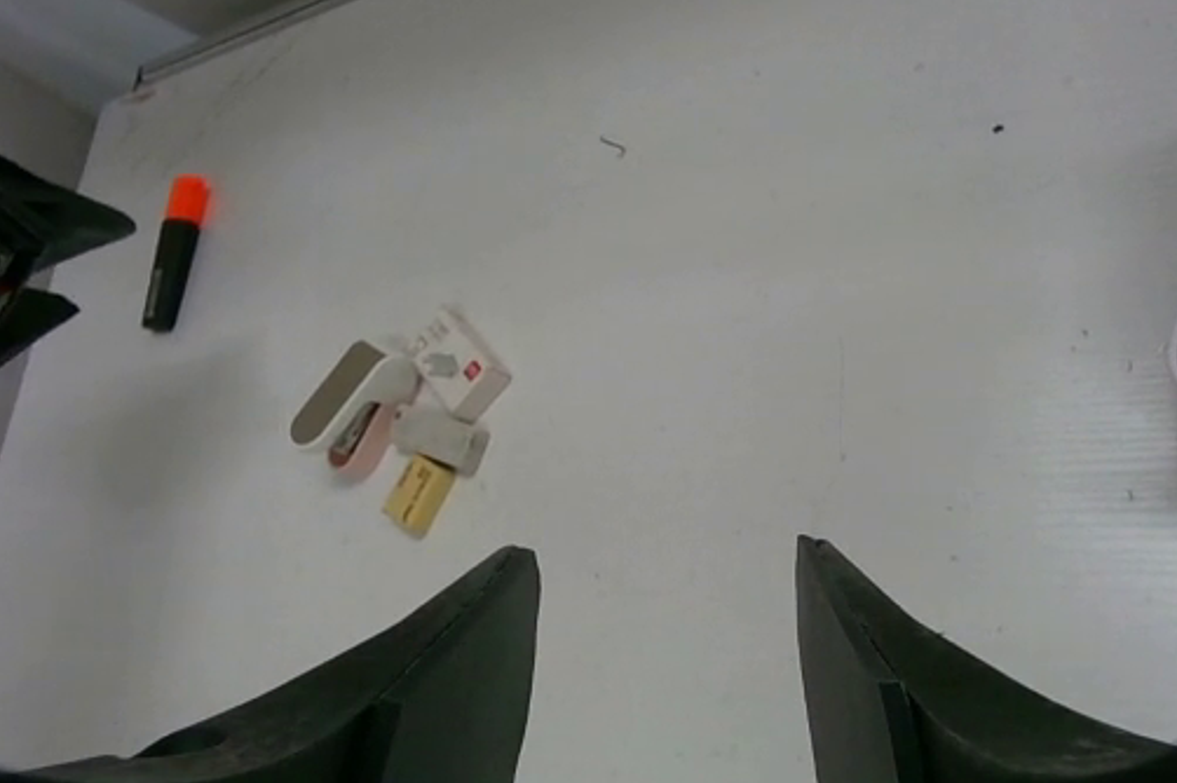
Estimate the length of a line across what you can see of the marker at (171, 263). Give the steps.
Physical span ≈ 10.5 cm
Edges: (155, 331), (194, 176)
Span in the image = sqrt((194 - 155)^2 + (331 - 176)^2) = 160 px
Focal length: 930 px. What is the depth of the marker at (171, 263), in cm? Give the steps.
Depth = focal length * physical span / span in the image = 930 * 10.5 / 160 = 61.0 cm
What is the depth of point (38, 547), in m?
0.592
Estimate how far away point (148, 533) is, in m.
0.540
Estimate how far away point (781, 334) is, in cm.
37.6
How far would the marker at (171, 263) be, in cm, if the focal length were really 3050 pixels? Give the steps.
Depth = focal length * physical span / span in the image = 3050 * 10.5 / 160 = 200.2 cm
